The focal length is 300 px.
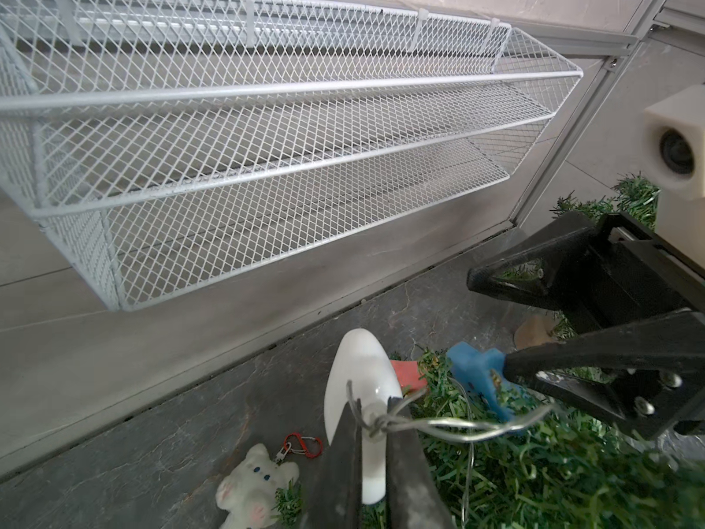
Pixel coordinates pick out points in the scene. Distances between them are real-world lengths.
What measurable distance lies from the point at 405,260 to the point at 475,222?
0.226m

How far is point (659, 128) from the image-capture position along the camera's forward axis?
0.107 meters

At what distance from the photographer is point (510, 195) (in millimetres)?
719

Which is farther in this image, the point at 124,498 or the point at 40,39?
the point at 124,498

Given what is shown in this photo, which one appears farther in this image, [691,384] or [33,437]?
[33,437]

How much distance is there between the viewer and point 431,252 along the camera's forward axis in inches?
26.44

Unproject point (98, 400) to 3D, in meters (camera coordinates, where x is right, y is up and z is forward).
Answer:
(-0.325, -0.164, 0.416)

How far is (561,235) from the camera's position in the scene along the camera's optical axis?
0.169 m

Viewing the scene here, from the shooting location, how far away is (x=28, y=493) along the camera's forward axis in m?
0.363

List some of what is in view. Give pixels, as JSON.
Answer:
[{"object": "blue bulb", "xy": [480, 374]}, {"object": "white cloud bulb", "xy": [360, 394]}]

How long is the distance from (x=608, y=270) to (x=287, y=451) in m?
0.404

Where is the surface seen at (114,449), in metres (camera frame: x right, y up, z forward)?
(-0.287, -0.210, 0.394)

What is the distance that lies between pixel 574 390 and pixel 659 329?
4.4cm

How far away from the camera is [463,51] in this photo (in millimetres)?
310

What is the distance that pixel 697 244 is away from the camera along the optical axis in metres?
0.128

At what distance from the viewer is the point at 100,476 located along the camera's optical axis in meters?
0.377

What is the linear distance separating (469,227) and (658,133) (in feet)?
2.036

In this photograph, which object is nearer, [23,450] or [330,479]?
[330,479]
